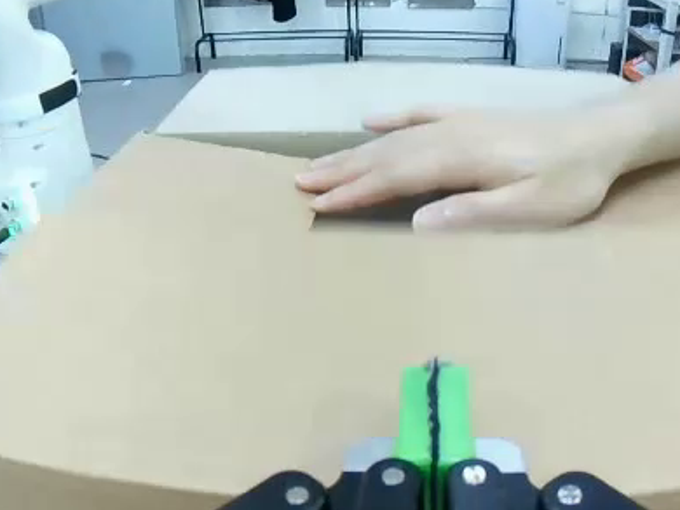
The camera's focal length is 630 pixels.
Q: The open brown cardboard box near x=278, y=371 or pixel x=145, y=56, which one's closer?
A: the open brown cardboard box near x=278, y=371
Q: If I'm looking through this camera, how far away is pixel x=67, y=96?
A: 661 millimetres
Q: Tell me how much more distant pixel x=646, y=47 is than pixel x=110, y=336.
A: 2684 millimetres
Q: Give the depth of pixel x=117, y=460 relative to the camera.
A: 162 millimetres
